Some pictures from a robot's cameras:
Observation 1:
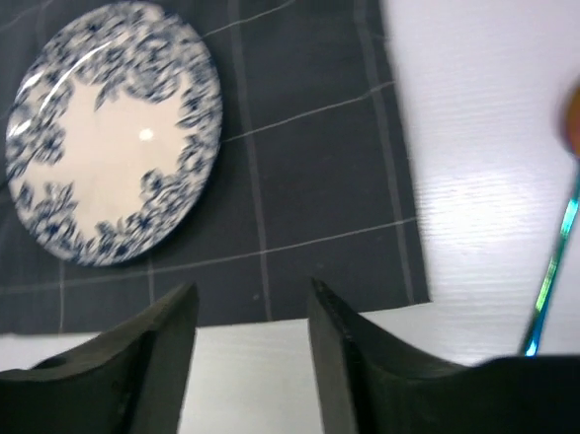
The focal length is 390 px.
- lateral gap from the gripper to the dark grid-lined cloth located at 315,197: right by 41 millimetres
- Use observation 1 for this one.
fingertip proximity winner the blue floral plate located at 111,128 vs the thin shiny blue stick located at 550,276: the thin shiny blue stick
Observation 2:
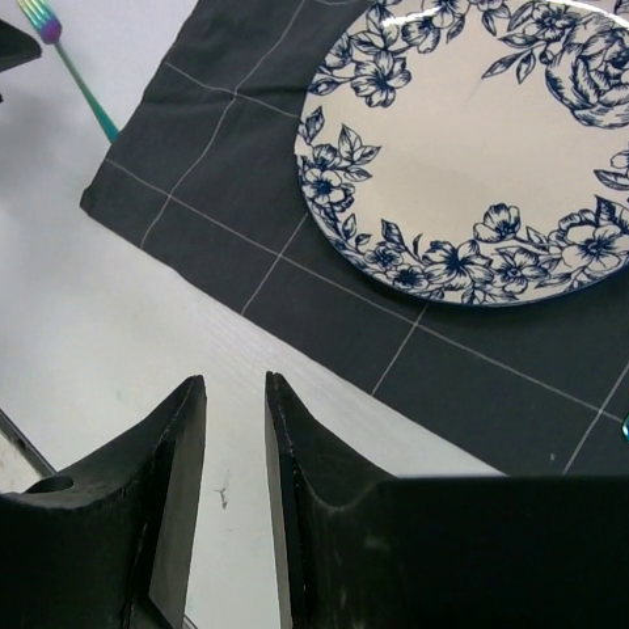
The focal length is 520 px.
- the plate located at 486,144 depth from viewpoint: 292 millimetres
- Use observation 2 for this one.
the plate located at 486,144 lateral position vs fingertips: right by 139 millimetres
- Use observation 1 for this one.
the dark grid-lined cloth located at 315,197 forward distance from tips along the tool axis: 116 millimetres
